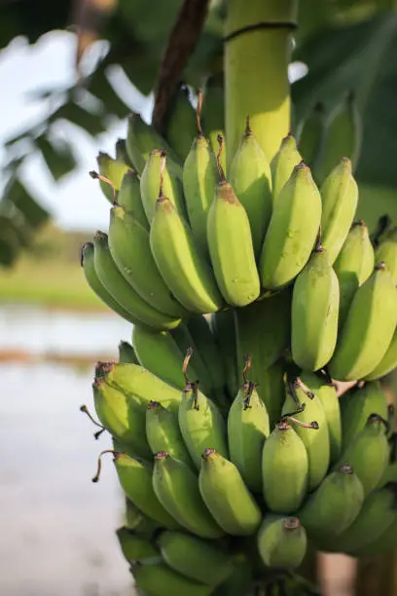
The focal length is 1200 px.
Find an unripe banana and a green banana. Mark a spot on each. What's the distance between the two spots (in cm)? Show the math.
Unripe banana: pixel (231, 245), depth ≈ 86.1 cm
Green banana: pixel (198, 184), depth ≈ 89.1 cm
Offset across the image ≈ 5.2 cm
Depth offset = 89.1 - 86.1 = 3.0 cm
Total distance = sqrt(offset across the image^2 + depth offset^2) = sqrt(5.2^2 + 3.0^2) = 6.0 cm
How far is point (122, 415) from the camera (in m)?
0.92
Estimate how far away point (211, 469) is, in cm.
85.9
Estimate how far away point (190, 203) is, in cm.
90.1
